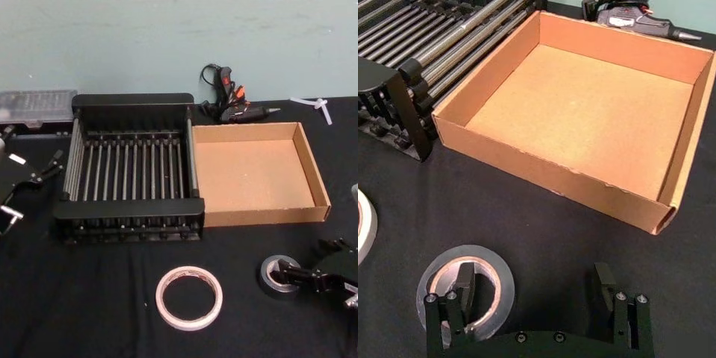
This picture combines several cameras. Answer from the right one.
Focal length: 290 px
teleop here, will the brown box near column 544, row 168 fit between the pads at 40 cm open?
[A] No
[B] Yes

[B]

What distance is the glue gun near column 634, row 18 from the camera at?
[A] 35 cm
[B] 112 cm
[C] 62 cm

[A]

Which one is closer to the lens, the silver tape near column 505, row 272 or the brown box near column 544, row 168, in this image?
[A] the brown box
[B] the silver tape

[B]

